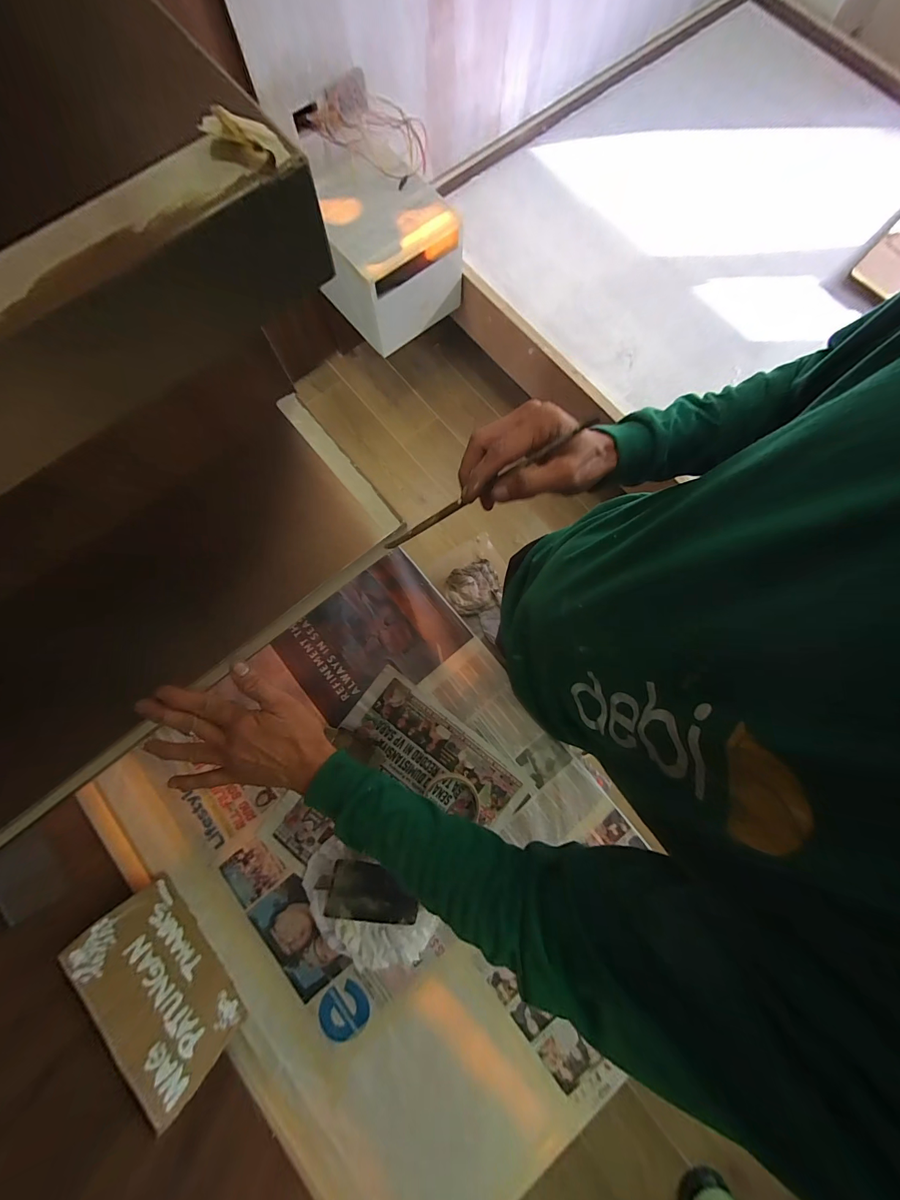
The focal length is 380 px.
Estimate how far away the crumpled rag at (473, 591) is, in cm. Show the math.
Edges: (446, 598), (499, 577)
Physical size ≈ 16.7 cm
Size in pixels = √((499 - 446)² + (598 - 577)²) = 57 px
Distance from the camera = focal length × physical size / size in pixels = 380 × 16.7 / 57 = 111.3 cm
